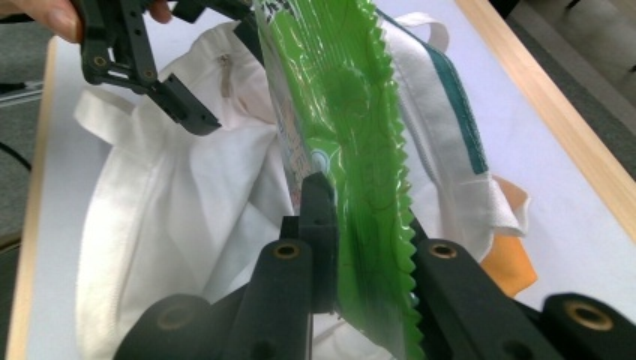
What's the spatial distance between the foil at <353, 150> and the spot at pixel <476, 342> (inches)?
2
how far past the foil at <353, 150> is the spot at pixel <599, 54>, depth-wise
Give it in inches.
49
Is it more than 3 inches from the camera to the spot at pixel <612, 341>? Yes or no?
no
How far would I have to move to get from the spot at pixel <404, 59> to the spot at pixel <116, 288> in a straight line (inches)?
8
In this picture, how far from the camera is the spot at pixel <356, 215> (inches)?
3
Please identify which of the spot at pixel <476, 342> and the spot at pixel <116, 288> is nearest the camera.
spot at pixel <476, 342>
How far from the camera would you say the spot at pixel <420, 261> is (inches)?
3
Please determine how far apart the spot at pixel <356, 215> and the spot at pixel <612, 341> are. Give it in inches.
2
